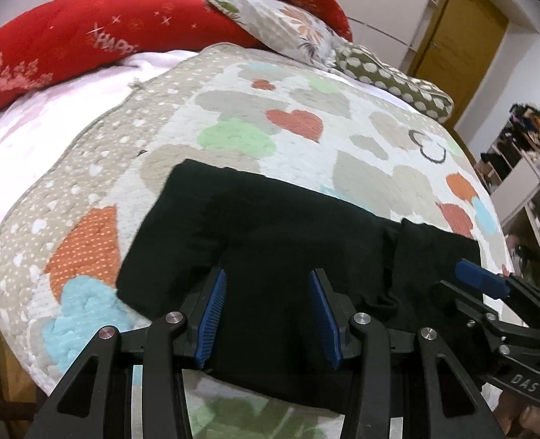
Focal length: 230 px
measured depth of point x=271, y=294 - 149 mm
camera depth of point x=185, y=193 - 156 mm
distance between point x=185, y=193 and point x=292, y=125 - 226 mm
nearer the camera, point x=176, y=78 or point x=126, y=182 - point x=126, y=182
